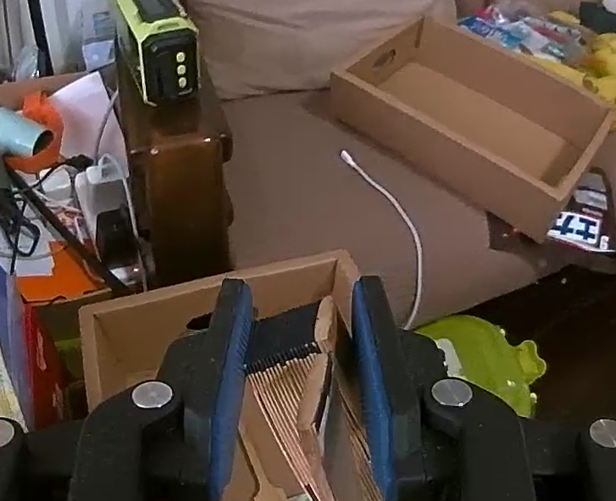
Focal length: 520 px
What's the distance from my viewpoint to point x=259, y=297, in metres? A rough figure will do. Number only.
0.47

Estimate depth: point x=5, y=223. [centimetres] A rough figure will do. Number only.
59

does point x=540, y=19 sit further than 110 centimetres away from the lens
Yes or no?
no

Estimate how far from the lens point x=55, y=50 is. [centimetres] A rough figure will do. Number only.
101

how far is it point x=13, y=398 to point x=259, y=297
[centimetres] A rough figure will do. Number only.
24

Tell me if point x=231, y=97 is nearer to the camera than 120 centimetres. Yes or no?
yes

